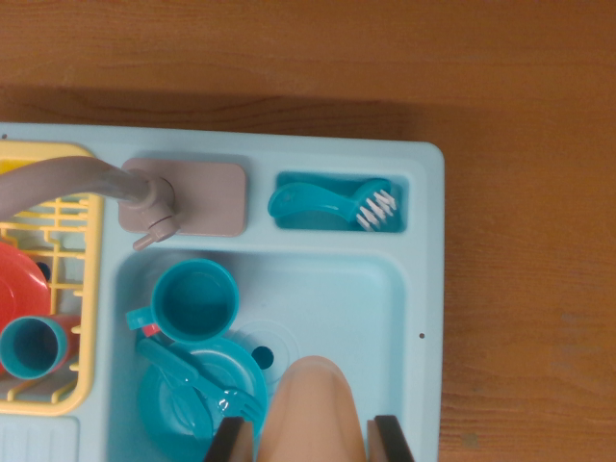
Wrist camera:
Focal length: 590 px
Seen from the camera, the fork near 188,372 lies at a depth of 44.8 centimetres.
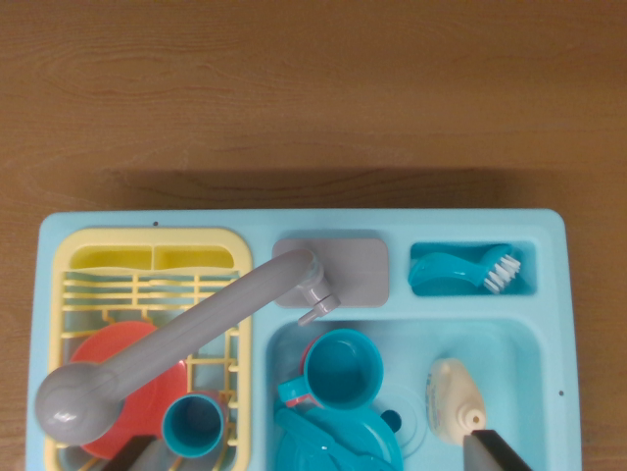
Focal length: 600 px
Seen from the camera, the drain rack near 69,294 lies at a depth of 43.3 centimetres.
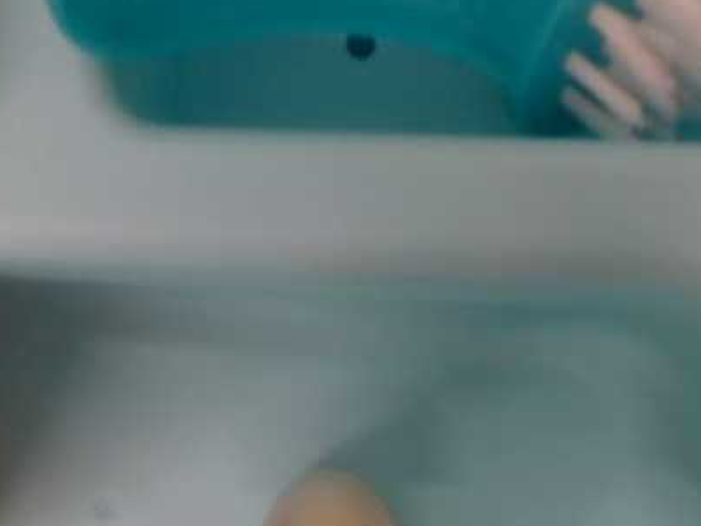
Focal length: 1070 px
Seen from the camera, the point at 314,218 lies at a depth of 12.6 centimetres.
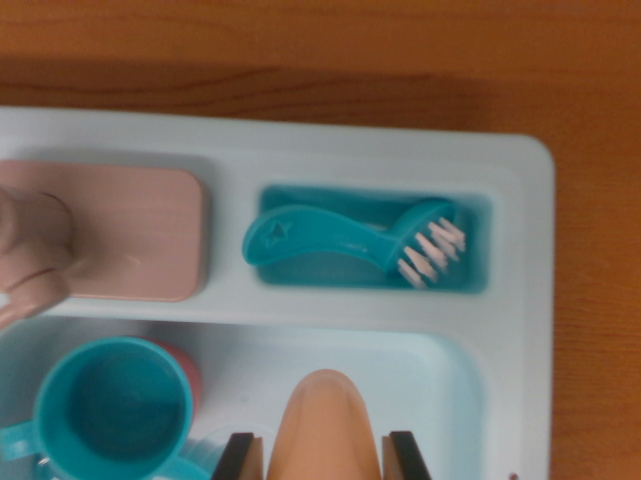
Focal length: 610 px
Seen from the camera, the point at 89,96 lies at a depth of 34.3 centimetres.
